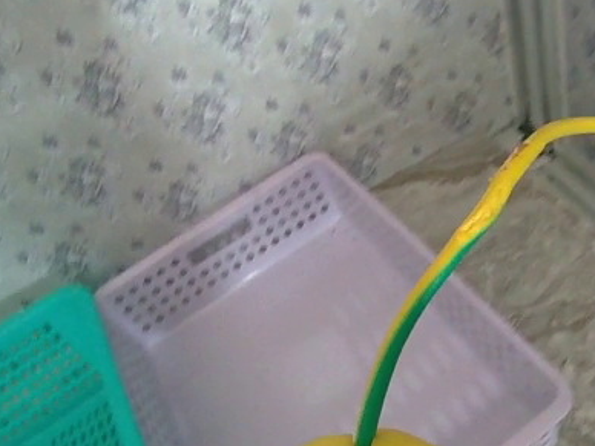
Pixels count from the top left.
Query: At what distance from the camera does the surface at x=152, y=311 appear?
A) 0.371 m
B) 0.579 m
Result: B
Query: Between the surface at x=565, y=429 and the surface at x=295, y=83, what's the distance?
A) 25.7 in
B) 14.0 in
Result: B
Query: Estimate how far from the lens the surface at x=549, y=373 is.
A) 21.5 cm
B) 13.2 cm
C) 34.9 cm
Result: C
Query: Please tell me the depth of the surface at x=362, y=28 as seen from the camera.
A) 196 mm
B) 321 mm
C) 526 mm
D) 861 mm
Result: C
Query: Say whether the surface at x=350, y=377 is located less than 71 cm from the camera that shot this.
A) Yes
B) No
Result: A
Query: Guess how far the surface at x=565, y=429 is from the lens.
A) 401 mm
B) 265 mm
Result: A
